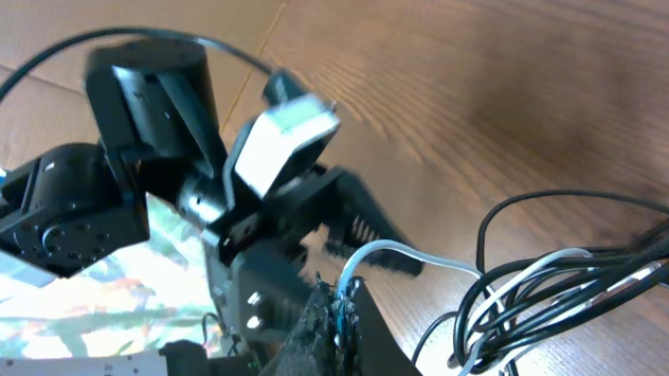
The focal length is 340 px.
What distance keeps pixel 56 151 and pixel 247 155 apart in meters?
0.151

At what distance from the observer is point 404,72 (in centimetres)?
47.3

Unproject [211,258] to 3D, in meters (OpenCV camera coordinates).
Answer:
(-0.066, 0.038, 0.184)

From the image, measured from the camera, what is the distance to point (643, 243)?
0.257 m

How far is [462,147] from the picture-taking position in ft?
1.263

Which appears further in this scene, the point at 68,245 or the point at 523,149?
the point at 523,149

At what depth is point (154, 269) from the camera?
1037 mm

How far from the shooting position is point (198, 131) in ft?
0.677

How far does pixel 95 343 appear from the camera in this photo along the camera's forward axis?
1.071 meters

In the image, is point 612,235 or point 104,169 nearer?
point 104,169

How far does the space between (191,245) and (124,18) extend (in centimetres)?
64.1

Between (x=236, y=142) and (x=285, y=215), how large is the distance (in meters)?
0.051

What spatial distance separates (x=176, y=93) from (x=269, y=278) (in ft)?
0.373

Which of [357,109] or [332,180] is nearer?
[332,180]

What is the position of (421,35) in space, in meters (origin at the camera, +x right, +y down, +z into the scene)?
(0.119, -0.208, 0.466)

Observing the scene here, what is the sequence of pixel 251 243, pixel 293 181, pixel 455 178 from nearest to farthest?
pixel 251 243 < pixel 293 181 < pixel 455 178

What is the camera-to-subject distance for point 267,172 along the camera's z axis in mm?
172

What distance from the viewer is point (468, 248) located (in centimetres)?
35.3

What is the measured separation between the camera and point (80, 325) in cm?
101.2

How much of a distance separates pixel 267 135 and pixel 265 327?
104 mm

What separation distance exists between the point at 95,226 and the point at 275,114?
141 millimetres

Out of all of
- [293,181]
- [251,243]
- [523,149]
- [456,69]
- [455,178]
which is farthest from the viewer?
[456,69]

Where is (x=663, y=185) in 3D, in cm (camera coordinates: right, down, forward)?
(24.6, -0.2, 25.7)
